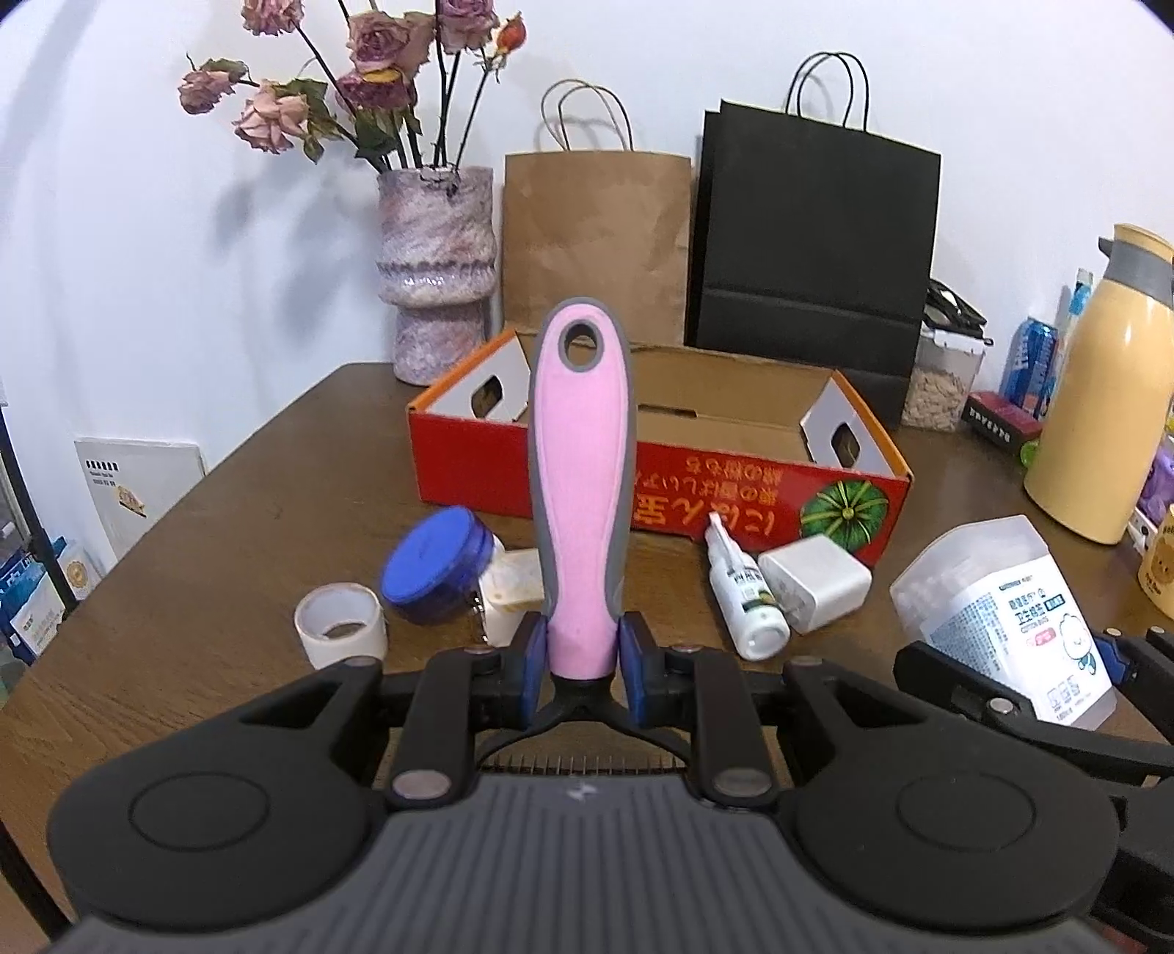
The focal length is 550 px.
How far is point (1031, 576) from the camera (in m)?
0.132
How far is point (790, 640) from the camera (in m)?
0.270
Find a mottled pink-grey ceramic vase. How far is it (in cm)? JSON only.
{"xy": [438, 256], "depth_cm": 48.6}
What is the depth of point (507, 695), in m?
0.094
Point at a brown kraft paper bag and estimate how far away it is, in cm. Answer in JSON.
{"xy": [593, 223], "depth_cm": 52.0}
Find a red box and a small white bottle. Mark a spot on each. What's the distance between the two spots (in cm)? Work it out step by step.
Red box: pixel (768, 465), depth ≈ 30.4 cm
Small white bottle: pixel (752, 614), depth ≈ 25.1 cm
Gap across the image ≈ 7.8 cm
Depth gap = 30.4 - 25.1 = 5.3 cm
Total distance = sqrt(gap across the image^2 + depth gap^2) = sqrt(7.8^2 + 5.3^2) = 9.4 cm
